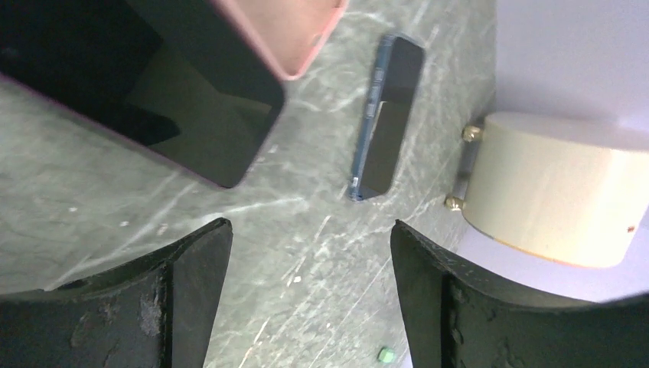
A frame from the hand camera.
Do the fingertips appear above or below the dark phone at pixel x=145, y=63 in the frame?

The fingertips appear below the dark phone at pixel x=145, y=63 in the frame.

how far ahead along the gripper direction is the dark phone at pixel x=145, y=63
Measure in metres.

Something like 0.042 m.

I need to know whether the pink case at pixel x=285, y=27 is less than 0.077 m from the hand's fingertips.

Nope.

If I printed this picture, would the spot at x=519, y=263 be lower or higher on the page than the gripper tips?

The spot at x=519, y=263 is lower in the picture.

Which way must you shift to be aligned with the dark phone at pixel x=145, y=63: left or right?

Left, no doubt.

